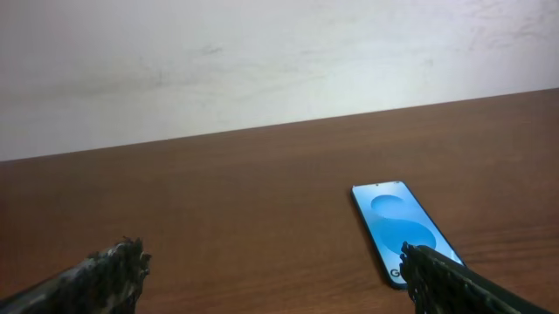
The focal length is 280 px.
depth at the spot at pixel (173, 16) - 51 cm
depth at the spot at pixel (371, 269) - 29 cm
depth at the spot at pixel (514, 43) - 60 cm
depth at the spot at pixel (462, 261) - 28 cm
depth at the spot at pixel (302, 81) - 59 cm
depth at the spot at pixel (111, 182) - 49 cm
